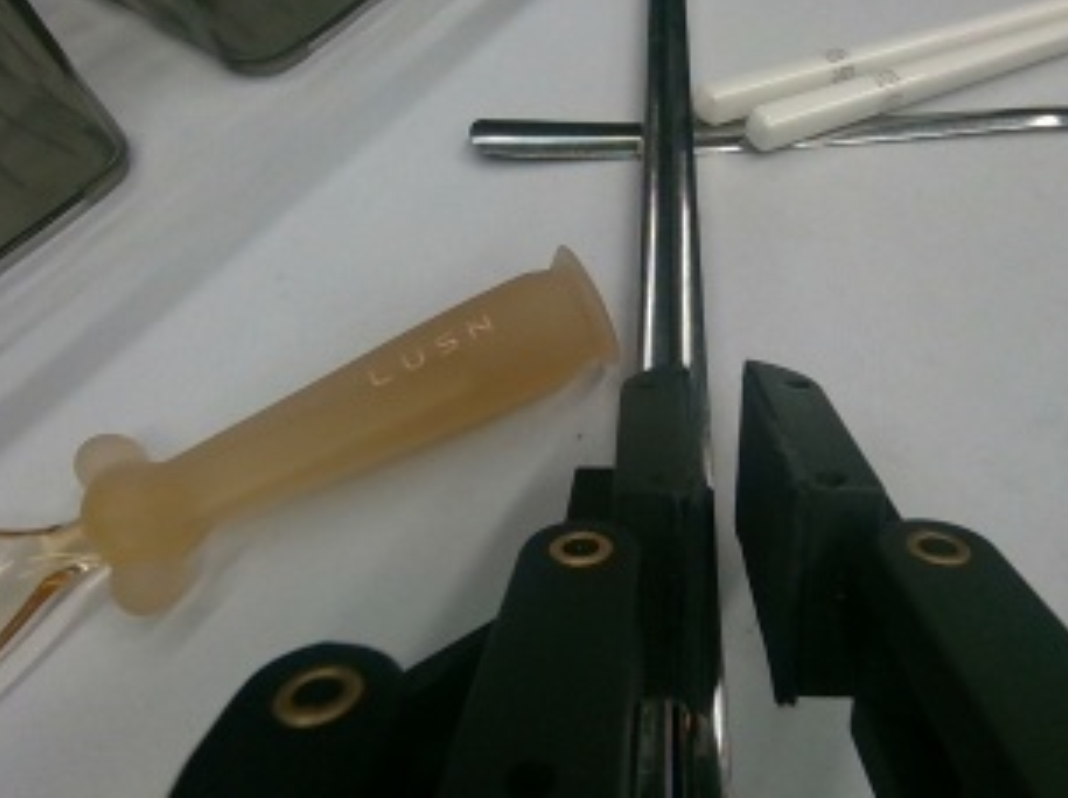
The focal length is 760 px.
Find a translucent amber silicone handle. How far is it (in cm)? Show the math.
Position in the image: (498, 351)
Opposite edges: (92, 541), (593, 291)
Apparent size = √((593 − 92)² + (541 − 291)²) = 560 px
Actual size ≈ 8.1 cm
Depth = focal length × actual size / apparent size = 760 × 8.1 / 560 = 11.0 cm
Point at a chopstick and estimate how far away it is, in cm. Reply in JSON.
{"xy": [975, 54], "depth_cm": 17.0}
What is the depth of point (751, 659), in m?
0.097
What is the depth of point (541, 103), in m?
0.164
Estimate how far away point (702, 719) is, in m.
0.086
